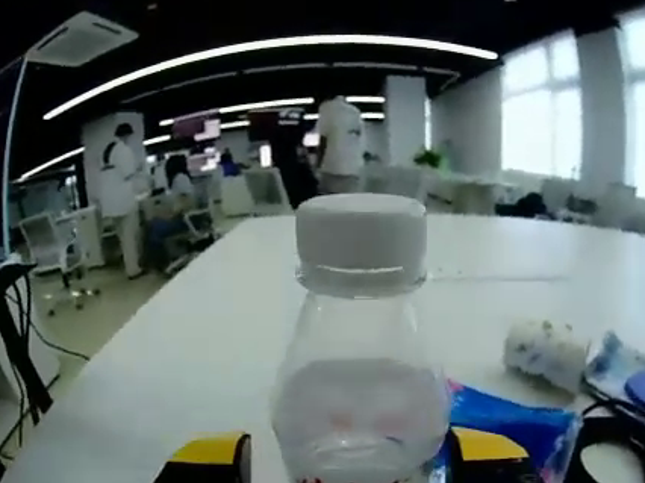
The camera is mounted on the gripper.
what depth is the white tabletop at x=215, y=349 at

The camera is 32.5 centimetres from the white tabletop at x=215, y=349.

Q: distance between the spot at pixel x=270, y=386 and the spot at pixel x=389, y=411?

Straight line: 22.0 centimetres.

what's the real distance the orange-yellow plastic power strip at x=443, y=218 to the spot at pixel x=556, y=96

I'd need a view that shows the orange-yellow plastic power strip, and this one doesn't.

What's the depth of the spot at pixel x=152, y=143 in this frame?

Somewhere near 525.5 centimetres.

